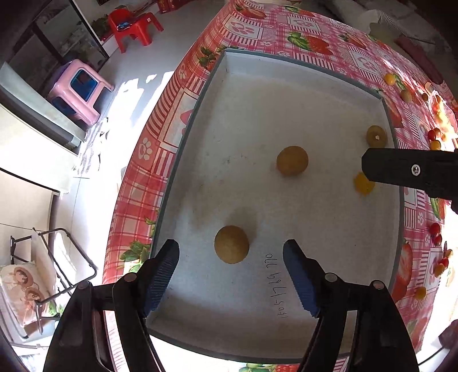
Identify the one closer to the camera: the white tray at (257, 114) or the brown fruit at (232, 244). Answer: The brown fruit is nearer the lens.
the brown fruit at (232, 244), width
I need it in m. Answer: Approximately 0.025 m.
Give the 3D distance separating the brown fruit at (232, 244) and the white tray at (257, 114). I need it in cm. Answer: About 12.6 cm apart.
